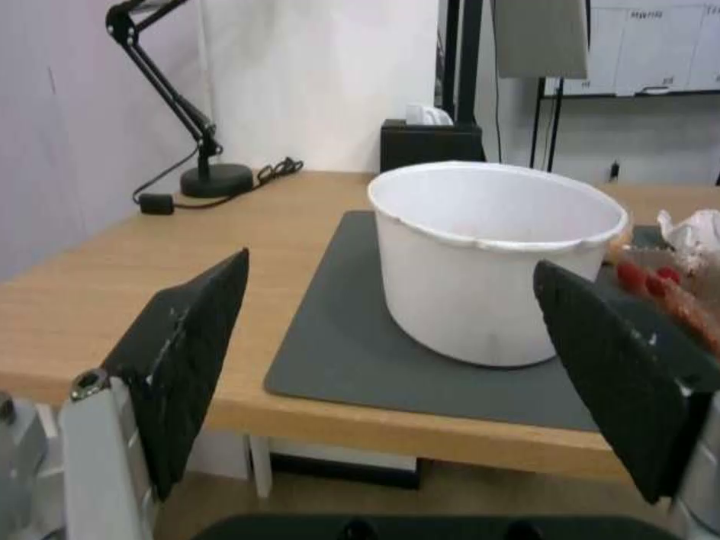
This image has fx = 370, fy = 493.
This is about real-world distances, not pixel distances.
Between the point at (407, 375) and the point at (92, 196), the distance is 1.047 metres.
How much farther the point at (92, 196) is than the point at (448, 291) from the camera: 0.699 metres.
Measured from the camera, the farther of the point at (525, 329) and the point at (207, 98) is the point at (207, 98).
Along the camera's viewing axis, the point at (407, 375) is 0.313 metres out.
